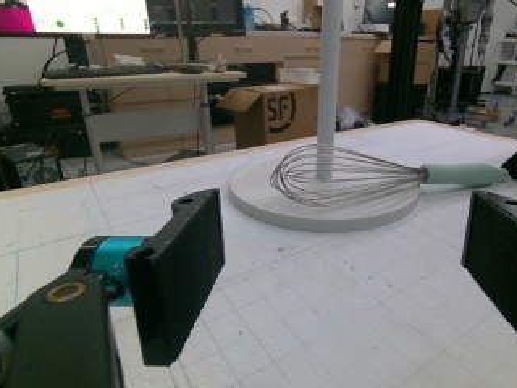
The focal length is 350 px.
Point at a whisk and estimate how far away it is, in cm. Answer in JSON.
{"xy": [325, 175], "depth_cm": 39.0}
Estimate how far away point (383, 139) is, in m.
0.58
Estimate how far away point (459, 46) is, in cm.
328.2
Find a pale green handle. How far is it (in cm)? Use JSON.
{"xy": [477, 173], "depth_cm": 39.9}
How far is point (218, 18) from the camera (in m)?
1.81
